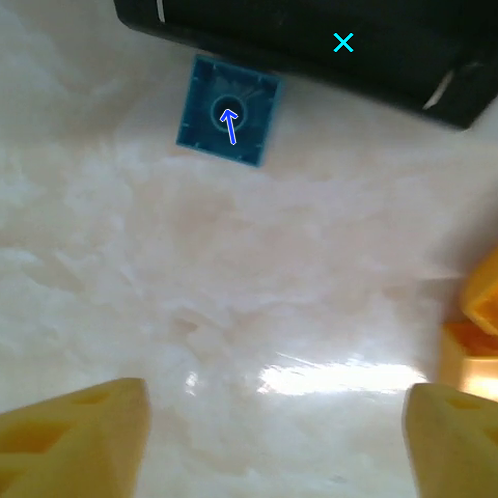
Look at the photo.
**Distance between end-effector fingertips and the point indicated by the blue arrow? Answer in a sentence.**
That's about 10.1 centimeters.

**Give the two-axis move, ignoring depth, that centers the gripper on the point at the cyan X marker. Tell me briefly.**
1.9 centimeters right and 7.5 centimeters up, roughly.

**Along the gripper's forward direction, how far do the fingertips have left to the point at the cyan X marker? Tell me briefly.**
6.6 centimeters from the fingertips.

